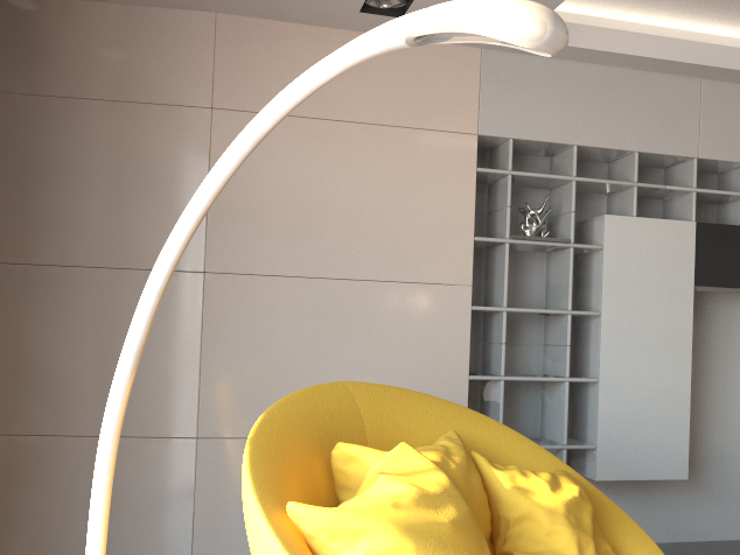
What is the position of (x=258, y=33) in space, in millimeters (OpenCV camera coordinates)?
(-459, -1046, 4623)

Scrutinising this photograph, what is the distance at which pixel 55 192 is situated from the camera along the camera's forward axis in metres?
4.56

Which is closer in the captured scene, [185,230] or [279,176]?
[185,230]

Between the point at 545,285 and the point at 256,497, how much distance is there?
287cm

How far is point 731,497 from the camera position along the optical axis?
17.3 feet

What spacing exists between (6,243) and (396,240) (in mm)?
1571

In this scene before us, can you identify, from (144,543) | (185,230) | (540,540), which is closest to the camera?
(185,230)

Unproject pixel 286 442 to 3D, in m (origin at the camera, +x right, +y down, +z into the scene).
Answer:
(-0.22, 0.45, 2.89)

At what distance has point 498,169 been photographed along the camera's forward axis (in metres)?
4.76

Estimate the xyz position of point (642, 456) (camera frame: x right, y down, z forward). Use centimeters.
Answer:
(130, 87, 480)

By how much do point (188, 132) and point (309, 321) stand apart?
94 cm

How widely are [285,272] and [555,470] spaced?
162 centimetres

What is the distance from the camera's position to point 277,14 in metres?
4.55

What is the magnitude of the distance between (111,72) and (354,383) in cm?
198

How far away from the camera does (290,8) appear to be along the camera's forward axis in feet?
14.6

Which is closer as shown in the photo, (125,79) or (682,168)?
(125,79)

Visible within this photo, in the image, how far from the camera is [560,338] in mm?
4868

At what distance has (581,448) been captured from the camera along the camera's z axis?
4.76 meters

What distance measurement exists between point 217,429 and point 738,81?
9.79 feet

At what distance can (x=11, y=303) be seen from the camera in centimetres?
454

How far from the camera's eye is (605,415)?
479 cm

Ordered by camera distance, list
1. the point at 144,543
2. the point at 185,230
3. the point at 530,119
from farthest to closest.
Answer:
the point at 530,119, the point at 144,543, the point at 185,230

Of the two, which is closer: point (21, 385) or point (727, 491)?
point (21, 385)
